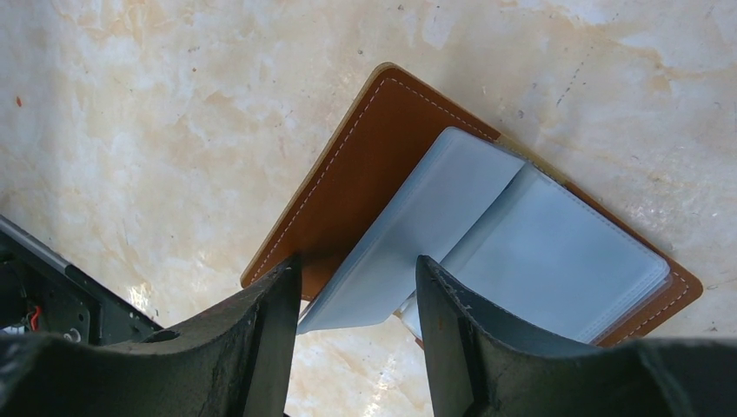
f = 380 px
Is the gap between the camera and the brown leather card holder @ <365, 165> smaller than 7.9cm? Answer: nope
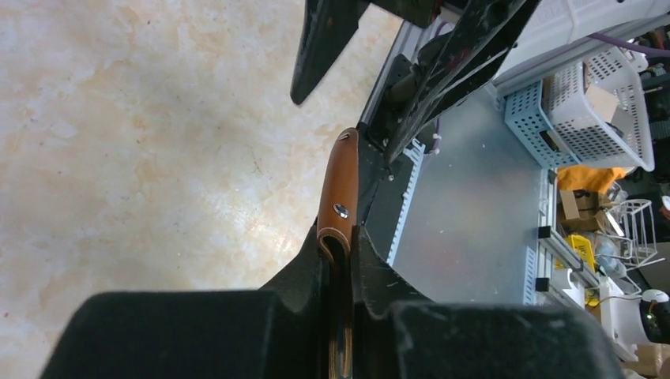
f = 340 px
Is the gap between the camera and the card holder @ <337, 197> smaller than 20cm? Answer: yep
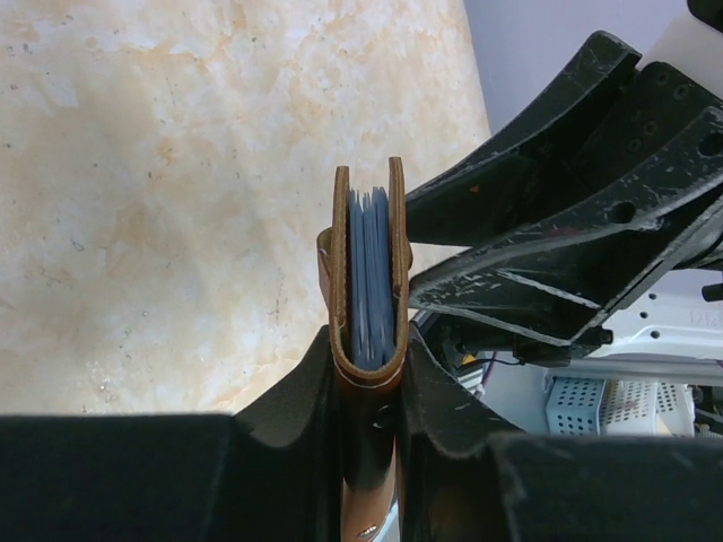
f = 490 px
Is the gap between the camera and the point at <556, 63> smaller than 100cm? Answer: yep
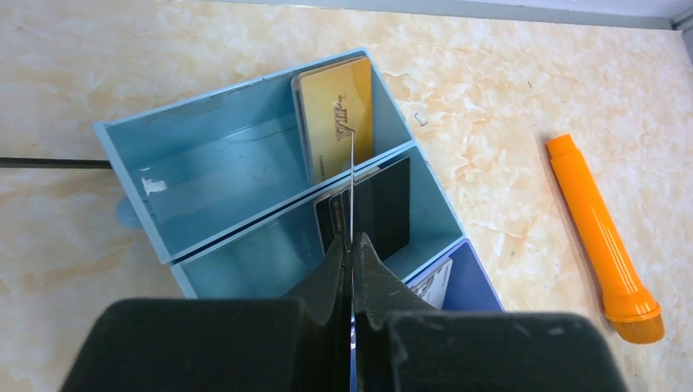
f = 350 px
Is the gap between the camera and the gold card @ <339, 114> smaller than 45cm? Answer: yep
